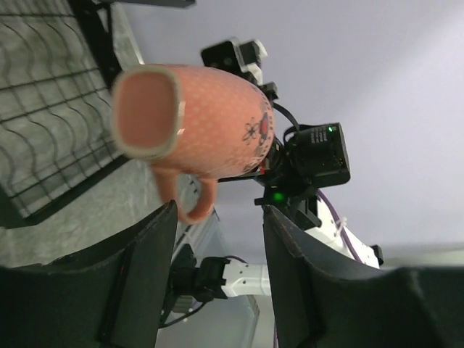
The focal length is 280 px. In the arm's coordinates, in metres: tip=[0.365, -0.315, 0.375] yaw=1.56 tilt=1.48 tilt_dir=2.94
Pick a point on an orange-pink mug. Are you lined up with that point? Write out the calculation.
Orange-pink mug: at (199, 121)
Spot straight below the gripper: left of the picture
Offset right in the picture ~ -0.038 m (measured parallel to the ground, though from here the point appears right of the landing spot)
Offset up in the picture ~ 0.028 m
Picture right, in the arm's axes = (cos(yaw), sin(yaw)) = (cos(1.56), sin(1.56)) = (0.011, 1.000)
Picture up, in the arm's axes = (-sin(yaw), cos(yaw)) = (-1.000, 0.011)
Move = offset right * picture right + offset up * picture up = -0.038 * (0.011, 1.000) + 0.028 * (-1.000, 0.011) = (-0.028, -0.038) m
Goal = tip + move = (0.365, -0.315) + (-0.028, -0.038) = (0.337, -0.353) m
Length of the move = sqrt((-0.028)**2 + (-0.038)**2) = 0.047 m
Lined up (within 0.02 m)? 0.047 >= 0.02, so no
